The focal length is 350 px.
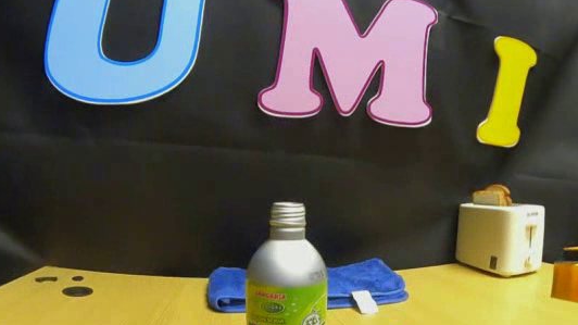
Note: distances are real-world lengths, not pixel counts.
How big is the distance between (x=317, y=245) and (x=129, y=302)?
0.38m

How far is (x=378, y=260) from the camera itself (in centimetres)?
70.8

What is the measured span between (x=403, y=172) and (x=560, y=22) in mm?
958

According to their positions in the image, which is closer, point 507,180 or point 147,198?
point 147,198

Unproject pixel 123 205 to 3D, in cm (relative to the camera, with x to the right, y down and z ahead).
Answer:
(-30.1, 8.5, 58.4)

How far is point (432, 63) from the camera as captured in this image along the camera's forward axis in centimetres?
73.8

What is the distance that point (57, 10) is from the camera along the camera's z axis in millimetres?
506

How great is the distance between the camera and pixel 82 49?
52.9 centimetres

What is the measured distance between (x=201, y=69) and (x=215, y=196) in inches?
10.20

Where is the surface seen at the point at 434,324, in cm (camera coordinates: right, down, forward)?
(19.9, 25.4, 41.0)

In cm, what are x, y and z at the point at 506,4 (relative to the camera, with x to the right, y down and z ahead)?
(63.4, -54.6, 79.9)

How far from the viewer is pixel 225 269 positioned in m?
0.62

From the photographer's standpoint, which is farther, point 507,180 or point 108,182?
point 507,180

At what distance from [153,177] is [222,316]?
297 mm

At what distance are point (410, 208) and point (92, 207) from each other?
65.0 cm

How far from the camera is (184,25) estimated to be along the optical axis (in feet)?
1.88

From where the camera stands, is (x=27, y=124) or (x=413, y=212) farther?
(x=413, y=212)

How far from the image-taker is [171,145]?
0.59 meters

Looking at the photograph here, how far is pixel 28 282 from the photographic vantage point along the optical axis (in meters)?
0.47

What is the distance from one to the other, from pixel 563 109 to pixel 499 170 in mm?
424

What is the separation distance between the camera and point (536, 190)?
873mm
